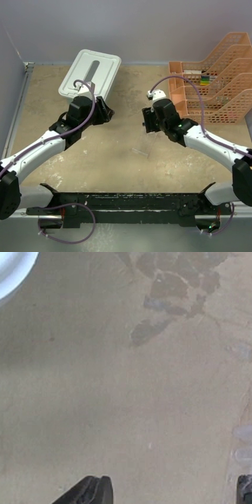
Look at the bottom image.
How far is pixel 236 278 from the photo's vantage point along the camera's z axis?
38.3 centimetres

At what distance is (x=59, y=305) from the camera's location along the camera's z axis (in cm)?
32.4

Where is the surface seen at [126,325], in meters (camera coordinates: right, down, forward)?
(0.002, -0.034, 0.339)

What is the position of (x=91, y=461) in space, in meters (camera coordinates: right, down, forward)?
(-0.020, 0.051, 0.312)

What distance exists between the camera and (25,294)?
1.038ft

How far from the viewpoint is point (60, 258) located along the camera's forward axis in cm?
33.0

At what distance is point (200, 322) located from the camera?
36.3cm

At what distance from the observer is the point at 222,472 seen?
34.7 centimetres

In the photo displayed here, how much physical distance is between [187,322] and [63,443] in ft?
0.406

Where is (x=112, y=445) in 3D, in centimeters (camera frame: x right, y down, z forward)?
(-0.7, 4.2, 31.9)

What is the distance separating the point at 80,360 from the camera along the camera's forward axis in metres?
0.322

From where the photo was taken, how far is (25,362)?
308mm

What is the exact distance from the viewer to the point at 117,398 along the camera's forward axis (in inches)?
12.84
